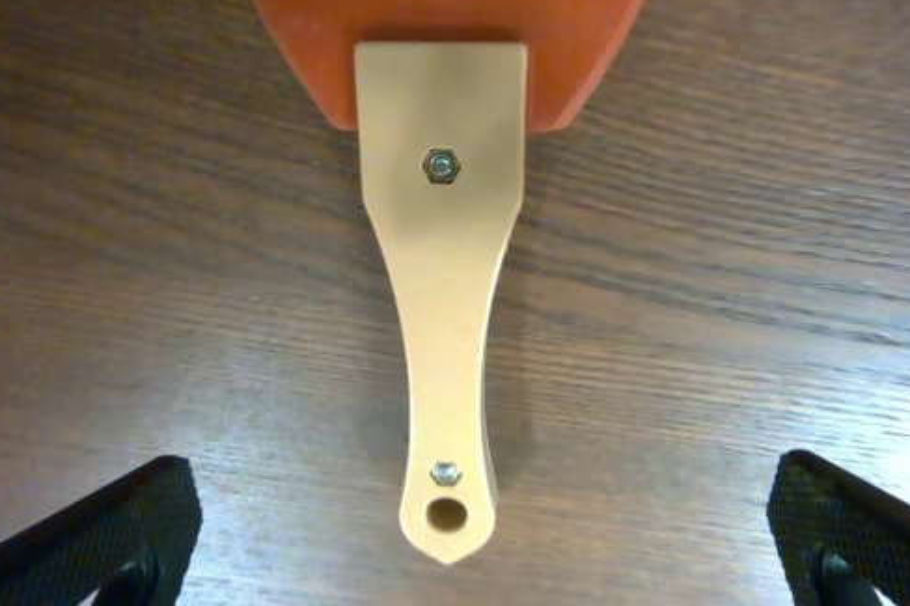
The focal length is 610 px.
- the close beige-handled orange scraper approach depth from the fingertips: 0.057 m.
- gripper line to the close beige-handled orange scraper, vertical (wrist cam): Up by 0.062 m.
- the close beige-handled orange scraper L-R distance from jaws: Left by 0.006 m.
